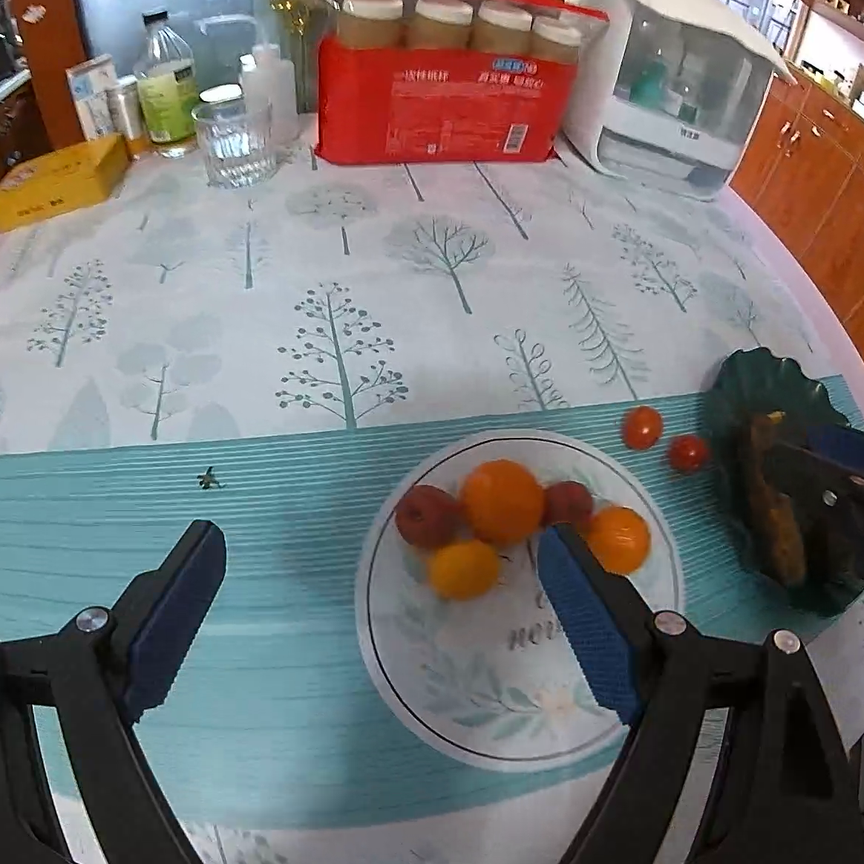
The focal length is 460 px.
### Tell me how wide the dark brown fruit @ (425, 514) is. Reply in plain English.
The width of the dark brown fruit @ (425, 514) is 3.4 cm.

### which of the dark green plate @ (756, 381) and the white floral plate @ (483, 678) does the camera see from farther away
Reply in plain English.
Of the dark green plate @ (756, 381) and the white floral plate @ (483, 678), the camera is farther from the dark green plate.

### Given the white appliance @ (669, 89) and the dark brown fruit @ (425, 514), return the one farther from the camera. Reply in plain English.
In this photo, of the white appliance @ (669, 89) and the dark brown fruit @ (425, 514), the more distant one is the white appliance.

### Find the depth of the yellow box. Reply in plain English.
The distance from the camera to the yellow box comes out to 38.4 cm.

